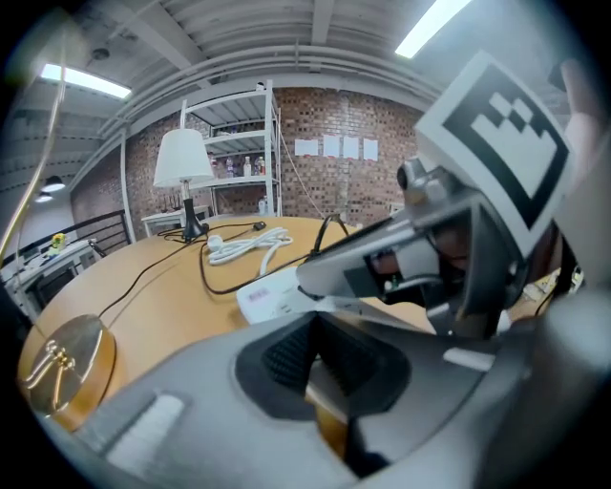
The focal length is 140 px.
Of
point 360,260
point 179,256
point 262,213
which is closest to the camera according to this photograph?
point 360,260

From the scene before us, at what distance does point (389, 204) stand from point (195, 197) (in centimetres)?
276.9

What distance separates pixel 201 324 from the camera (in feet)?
0.401

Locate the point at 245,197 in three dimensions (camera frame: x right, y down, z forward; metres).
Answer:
(-0.804, -0.590, 1.698)

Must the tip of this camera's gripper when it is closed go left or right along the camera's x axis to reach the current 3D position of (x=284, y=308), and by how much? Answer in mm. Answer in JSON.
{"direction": "left", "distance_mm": 30}

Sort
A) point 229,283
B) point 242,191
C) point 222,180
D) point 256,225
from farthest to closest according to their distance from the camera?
1. point 242,191
2. point 222,180
3. point 256,225
4. point 229,283

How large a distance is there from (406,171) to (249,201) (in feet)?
6.222

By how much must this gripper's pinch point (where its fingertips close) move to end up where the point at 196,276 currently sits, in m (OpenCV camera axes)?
(-0.201, 0.003, 0.096)

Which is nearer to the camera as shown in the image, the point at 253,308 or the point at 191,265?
the point at 253,308

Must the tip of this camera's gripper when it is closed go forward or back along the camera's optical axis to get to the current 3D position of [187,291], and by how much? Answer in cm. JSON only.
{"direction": "forward", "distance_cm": 5.7}

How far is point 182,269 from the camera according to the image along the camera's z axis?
222 mm

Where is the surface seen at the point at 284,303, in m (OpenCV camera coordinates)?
(-0.023, 0.056, 0.128)

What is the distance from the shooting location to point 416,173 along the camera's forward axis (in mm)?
80

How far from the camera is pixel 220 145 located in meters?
1.136

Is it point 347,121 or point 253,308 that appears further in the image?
point 347,121

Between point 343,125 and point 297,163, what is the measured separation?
2.565ft

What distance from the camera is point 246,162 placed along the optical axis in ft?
3.831

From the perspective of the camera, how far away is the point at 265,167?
112.6 centimetres

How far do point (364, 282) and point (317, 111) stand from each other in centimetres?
213.4

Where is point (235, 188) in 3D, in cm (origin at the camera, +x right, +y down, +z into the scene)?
(-93.7, -69.9, 164.9)

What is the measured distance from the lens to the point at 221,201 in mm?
1681

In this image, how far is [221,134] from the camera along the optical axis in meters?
1.403

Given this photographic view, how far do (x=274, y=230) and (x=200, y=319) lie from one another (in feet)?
0.812

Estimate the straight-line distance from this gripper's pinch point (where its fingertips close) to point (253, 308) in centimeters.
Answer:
6.1

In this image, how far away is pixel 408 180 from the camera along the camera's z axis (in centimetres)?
8.4

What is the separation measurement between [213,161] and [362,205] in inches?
73.54

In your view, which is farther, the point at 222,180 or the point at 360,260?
the point at 222,180
